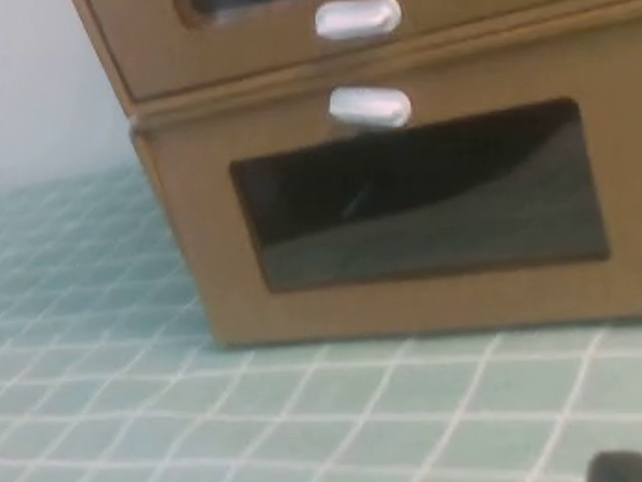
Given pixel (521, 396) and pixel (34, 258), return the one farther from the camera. Pixel (34, 258) is further.
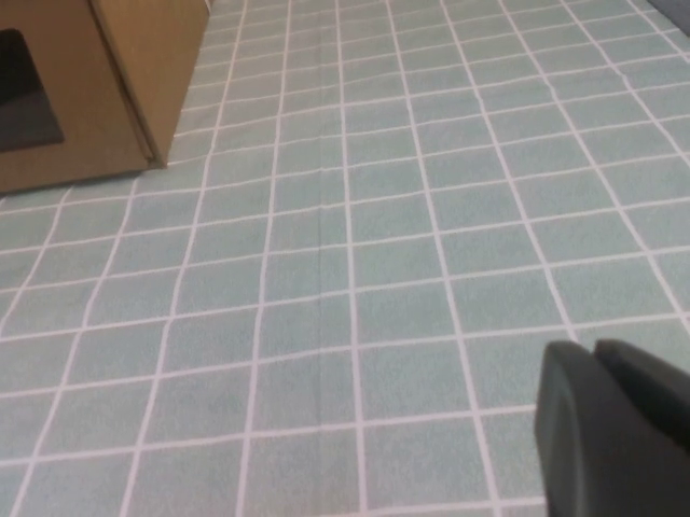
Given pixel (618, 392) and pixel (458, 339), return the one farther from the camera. Pixel (458, 339) is further.
